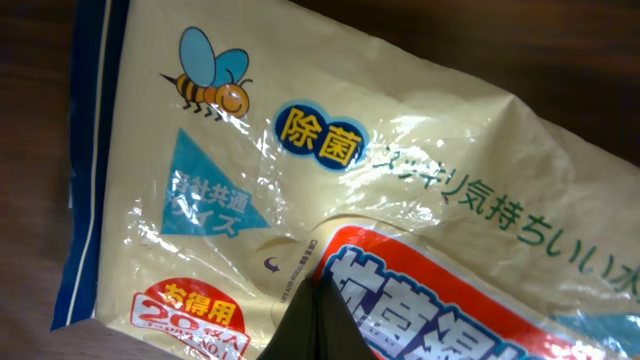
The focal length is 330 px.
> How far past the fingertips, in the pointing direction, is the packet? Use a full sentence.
Counting only the direction the gripper points, the packet is ahead of the jaw tips by 1.6 centimeters.
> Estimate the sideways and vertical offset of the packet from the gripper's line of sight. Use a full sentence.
The in-plane displacement between the gripper axis and the packet amounts to 0.0 centimeters to the left and 3.7 centimeters up.
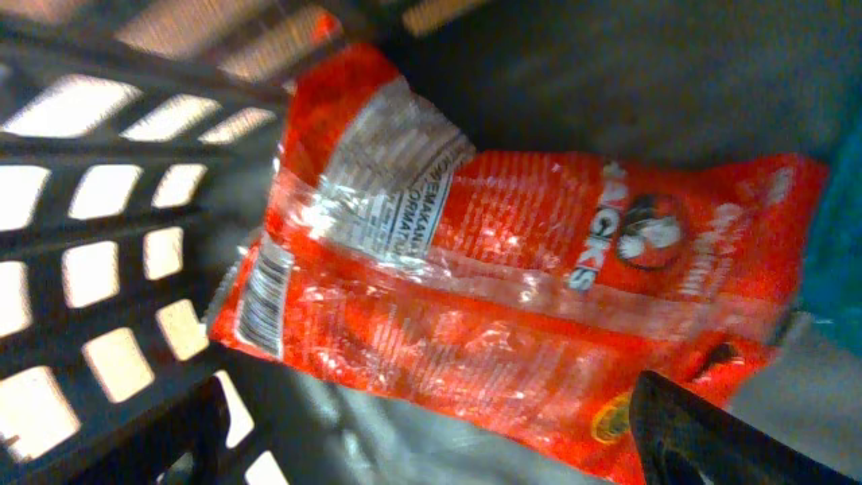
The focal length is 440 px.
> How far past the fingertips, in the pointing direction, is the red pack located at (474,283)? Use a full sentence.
Counting only the direction the gripper points, the red pack is ahead of the jaw tips by 2.0 centimeters.
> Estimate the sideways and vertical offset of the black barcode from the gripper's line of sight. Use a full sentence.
The in-plane displacement between the gripper axis and the black barcode amounts to 4.7 centimeters to the left and 0.2 centimeters up.
